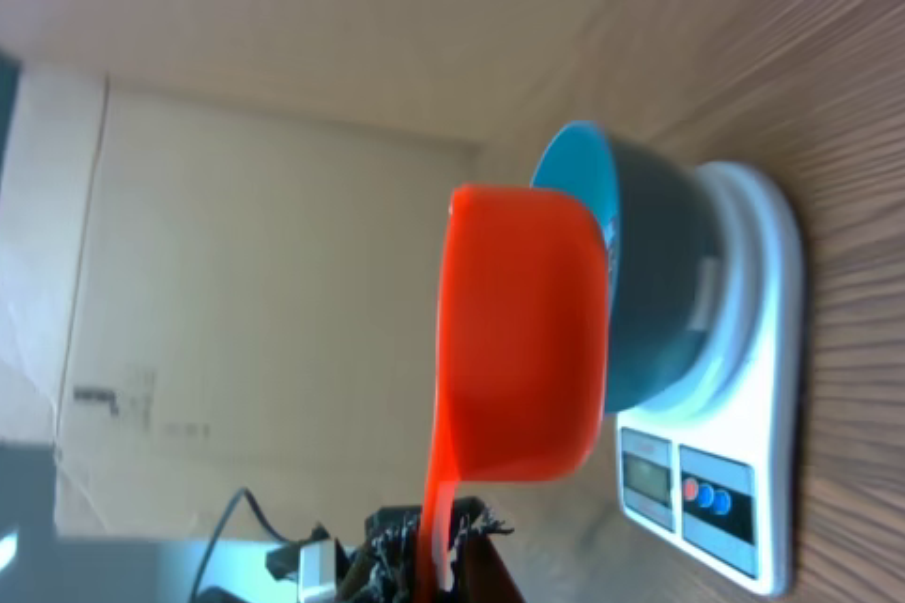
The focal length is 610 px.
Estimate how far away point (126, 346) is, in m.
1.07
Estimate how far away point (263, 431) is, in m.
1.12
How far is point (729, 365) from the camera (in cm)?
29.4
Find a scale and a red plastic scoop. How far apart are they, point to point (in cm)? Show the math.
Scale: at (706, 337), depth ≈ 29.6 cm
Red plastic scoop: at (522, 292), depth ≈ 8.8 cm
Gap in the image plane ≈ 11.5 cm
Depth gap = 29.6 - 8.8 = 20.8 cm
Straight-line distance = sqrt(gap in the image plane^2 + depth gap^2) = sqrt(11.5^2 + 20.8^2) = 23.8 cm
